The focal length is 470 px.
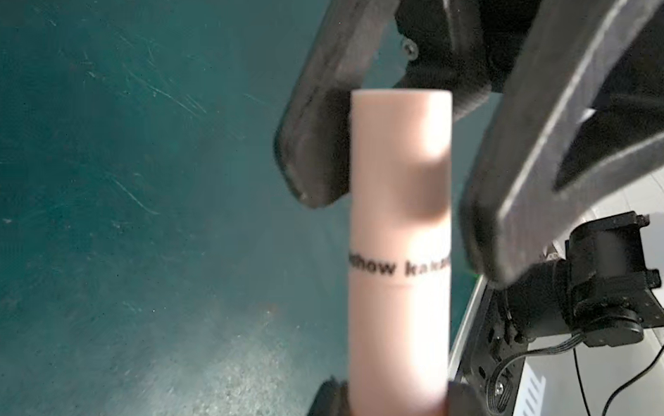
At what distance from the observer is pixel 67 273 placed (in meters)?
0.24

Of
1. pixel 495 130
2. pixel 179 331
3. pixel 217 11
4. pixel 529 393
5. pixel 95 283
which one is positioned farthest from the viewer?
pixel 529 393

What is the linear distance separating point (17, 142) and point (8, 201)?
26 millimetres

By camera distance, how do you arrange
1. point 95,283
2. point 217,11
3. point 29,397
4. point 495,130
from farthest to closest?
1. point 217,11
2. point 95,283
3. point 29,397
4. point 495,130

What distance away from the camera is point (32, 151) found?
23.6 centimetres

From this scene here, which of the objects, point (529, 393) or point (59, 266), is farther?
point (529, 393)

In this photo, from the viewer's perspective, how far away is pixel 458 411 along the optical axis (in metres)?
0.09

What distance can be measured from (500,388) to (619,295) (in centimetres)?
12.6

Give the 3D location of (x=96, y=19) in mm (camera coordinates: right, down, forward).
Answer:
(-125, -97, 267)

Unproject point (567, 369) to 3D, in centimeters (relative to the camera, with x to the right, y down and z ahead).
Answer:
(26.4, 16.6, 51.8)

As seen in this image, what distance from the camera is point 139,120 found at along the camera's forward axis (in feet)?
0.89

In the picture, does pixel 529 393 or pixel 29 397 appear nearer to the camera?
pixel 29 397

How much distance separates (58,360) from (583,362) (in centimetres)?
53.4

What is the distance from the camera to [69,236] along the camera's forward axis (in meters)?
0.24

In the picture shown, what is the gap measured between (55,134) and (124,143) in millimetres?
31

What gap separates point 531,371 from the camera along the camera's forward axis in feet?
1.53

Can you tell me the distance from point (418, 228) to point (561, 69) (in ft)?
0.11

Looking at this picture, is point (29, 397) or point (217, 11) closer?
point (29, 397)

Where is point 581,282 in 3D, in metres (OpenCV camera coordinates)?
(0.218, 0.060, 0.394)

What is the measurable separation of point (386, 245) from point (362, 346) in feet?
0.06

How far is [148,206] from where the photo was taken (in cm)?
26.5

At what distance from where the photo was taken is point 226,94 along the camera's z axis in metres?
0.31

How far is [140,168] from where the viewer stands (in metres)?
0.27
